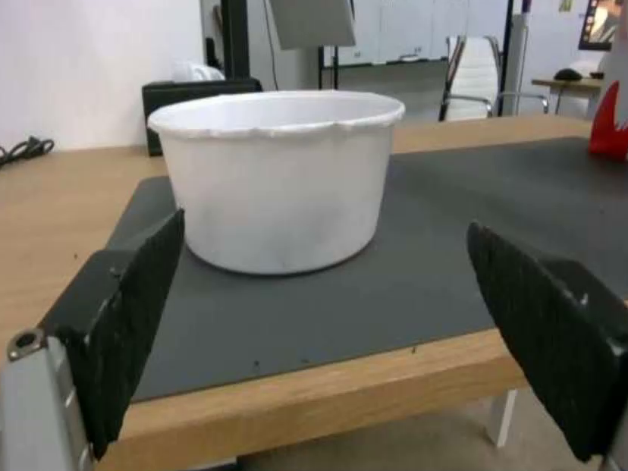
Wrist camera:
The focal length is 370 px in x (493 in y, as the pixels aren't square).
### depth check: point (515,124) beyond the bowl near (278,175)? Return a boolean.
true

